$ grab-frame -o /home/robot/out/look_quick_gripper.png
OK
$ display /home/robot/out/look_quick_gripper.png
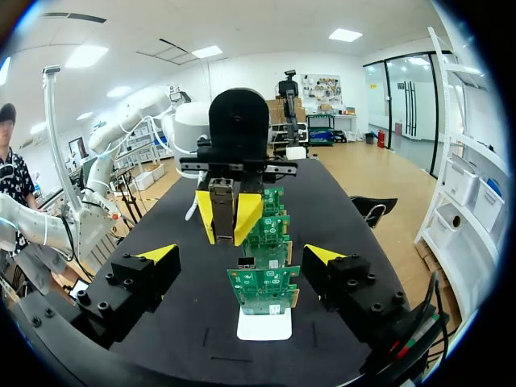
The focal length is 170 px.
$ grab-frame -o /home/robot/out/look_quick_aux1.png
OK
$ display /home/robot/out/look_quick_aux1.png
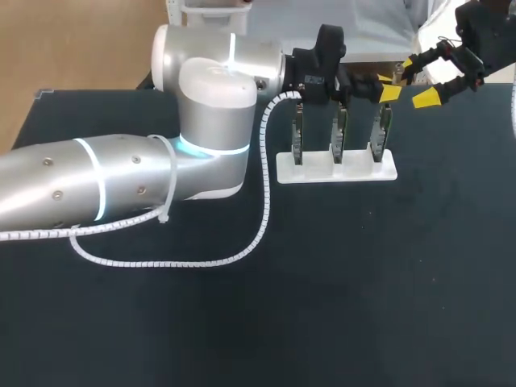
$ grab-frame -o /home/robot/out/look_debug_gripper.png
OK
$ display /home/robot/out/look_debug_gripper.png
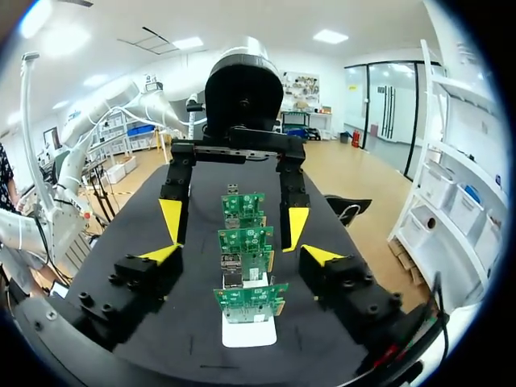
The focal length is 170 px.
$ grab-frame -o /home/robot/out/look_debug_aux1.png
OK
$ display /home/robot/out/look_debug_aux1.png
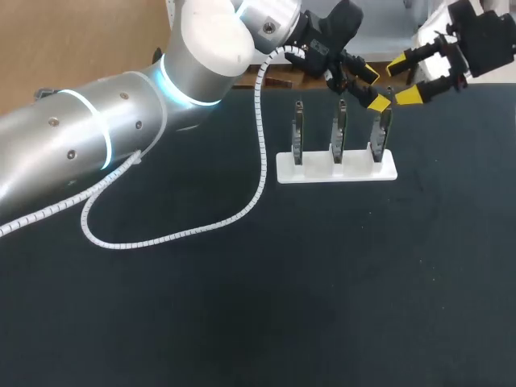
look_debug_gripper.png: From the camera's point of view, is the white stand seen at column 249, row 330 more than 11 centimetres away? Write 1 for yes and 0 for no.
1
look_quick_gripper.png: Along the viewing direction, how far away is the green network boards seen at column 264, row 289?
approximately 14.9 centimetres
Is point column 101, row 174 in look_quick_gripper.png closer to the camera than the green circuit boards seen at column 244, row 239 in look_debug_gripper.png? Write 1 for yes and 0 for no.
0
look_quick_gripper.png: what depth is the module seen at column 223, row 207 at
approximately 10.6 centimetres
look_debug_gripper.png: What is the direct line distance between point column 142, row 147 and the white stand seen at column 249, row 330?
approximately 504.3 centimetres
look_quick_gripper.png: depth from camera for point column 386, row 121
approximately 295.2 centimetres
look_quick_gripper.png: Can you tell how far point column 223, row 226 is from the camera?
approximately 11.4 centimetres
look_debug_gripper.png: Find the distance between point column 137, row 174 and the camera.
approximately 270.2 centimetres
